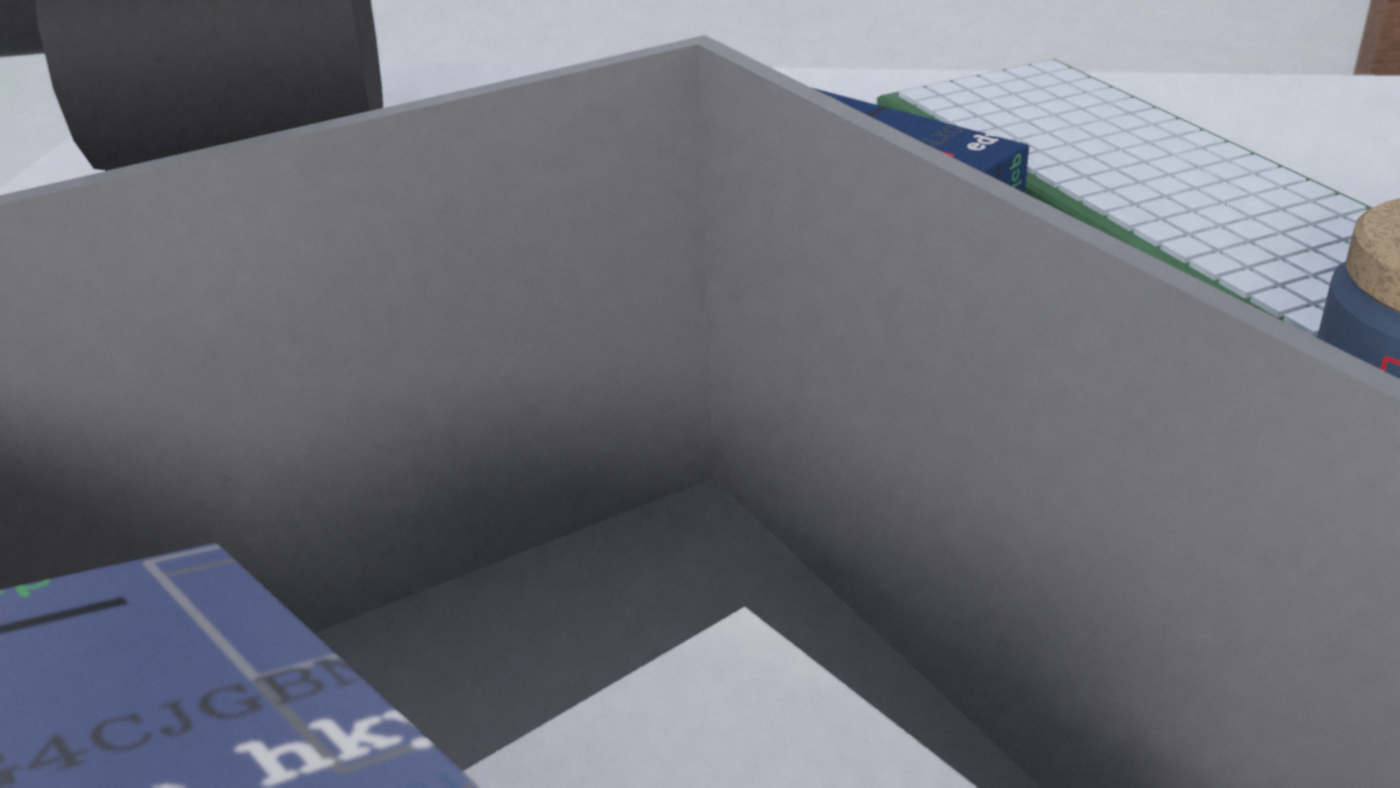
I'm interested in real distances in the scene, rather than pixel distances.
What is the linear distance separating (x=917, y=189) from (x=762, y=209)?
0.262 feet

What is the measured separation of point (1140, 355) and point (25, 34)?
1.843 feet

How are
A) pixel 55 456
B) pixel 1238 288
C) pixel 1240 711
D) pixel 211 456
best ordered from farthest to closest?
pixel 1238 288 → pixel 211 456 → pixel 55 456 → pixel 1240 711

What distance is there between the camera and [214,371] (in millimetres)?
388

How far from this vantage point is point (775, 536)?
48.2 centimetres

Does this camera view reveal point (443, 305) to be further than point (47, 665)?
Yes

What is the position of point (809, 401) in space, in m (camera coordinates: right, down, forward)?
(0.035, 0.002, 0.431)

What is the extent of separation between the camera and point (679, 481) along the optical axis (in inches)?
19.87

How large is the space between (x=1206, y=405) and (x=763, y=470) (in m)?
0.208

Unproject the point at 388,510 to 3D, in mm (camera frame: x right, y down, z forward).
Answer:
(-101, 38, 442)

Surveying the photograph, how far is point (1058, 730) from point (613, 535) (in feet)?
0.586

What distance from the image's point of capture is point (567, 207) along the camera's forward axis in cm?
42.5

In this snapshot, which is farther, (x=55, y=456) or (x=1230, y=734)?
(x=55, y=456)

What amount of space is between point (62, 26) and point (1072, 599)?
37.9 cm

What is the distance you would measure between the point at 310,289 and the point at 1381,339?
307 millimetres

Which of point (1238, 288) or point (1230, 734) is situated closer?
point (1230, 734)

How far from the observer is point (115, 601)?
0.225 m

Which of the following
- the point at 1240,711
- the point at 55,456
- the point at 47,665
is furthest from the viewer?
the point at 55,456

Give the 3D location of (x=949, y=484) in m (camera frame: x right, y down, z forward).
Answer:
(0.069, 0.025, 0.378)

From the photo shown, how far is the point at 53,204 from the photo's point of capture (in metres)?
0.345

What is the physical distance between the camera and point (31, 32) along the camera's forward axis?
641 millimetres

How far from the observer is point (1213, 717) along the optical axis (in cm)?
31.3

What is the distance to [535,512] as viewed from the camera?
0.475 m
